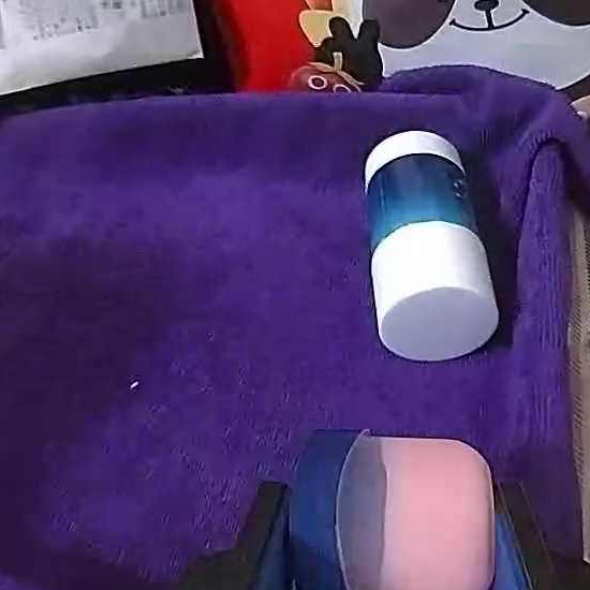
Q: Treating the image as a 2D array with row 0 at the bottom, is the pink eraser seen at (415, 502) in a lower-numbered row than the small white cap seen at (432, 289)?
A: yes
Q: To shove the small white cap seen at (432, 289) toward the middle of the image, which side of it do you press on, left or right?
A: right
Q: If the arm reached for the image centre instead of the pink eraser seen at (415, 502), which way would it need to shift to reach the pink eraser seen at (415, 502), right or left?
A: right
